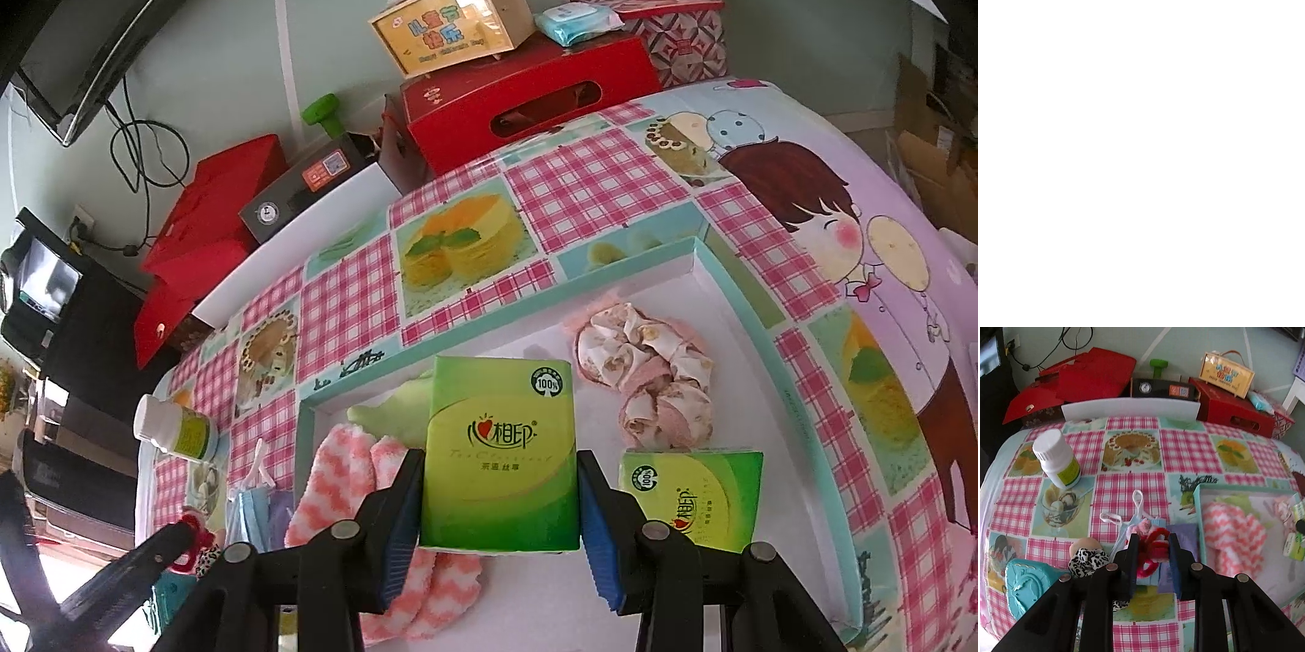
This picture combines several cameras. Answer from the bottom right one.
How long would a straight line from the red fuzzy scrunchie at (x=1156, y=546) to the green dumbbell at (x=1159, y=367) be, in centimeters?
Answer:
64.7 centimeters
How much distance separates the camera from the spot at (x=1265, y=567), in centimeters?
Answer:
17.6 centimeters
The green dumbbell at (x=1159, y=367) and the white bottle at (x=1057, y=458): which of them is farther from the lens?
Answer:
The green dumbbell
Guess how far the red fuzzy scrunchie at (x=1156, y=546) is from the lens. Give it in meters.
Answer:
0.101 meters
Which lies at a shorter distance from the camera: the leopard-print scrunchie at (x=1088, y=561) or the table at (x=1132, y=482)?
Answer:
The leopard-print scrunchie
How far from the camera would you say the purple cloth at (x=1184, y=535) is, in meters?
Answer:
0.200 meters
